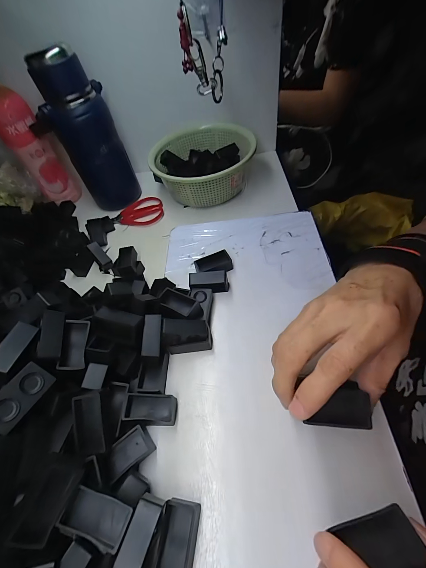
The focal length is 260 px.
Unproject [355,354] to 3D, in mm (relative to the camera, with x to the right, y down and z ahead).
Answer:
(83, 41, 152)

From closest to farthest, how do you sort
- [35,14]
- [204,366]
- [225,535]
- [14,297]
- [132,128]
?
[225,535] → [204,366] → [14,297] → [35,14] → [132,128]

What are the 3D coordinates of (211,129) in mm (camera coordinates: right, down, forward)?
(-2, -284, 481)

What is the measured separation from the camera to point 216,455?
20.7 centimetres

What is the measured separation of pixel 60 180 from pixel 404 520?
1.989ft

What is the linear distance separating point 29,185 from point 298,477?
567 mm

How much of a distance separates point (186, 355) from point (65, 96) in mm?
388

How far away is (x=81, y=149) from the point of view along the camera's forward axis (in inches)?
15.62

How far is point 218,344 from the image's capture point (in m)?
0.263

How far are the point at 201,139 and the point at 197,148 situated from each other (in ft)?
0.058

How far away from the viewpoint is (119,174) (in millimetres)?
451

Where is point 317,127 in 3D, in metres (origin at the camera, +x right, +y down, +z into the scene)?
(0.296, -0.444, 0.740)

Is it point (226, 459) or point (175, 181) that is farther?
point (175, 181)

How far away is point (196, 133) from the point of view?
484mm

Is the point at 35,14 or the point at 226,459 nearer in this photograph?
the point at 226,459

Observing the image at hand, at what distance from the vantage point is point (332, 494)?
0.623 ft

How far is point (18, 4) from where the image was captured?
14.56 inches

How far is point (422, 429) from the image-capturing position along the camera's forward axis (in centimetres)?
25.5

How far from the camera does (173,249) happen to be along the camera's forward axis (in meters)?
0.354

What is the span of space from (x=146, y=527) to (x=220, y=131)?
53.9cm

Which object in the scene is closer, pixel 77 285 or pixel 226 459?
pixel 226 459

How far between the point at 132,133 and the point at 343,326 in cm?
62.6

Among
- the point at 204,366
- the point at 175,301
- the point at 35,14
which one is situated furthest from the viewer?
the point at 35,14
